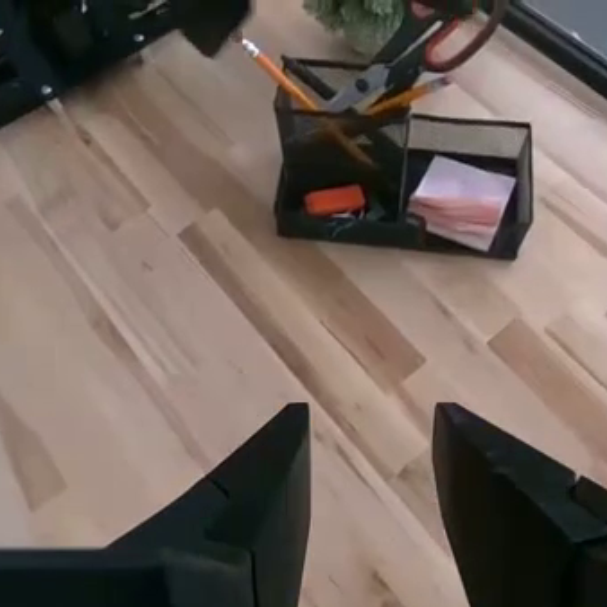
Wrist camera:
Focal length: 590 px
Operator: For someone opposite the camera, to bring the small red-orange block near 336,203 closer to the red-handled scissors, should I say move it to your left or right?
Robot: left
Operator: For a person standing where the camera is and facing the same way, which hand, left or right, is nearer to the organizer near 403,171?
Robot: right
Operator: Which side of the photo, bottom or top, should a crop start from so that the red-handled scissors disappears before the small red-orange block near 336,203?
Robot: top
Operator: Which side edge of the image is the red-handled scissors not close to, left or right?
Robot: left
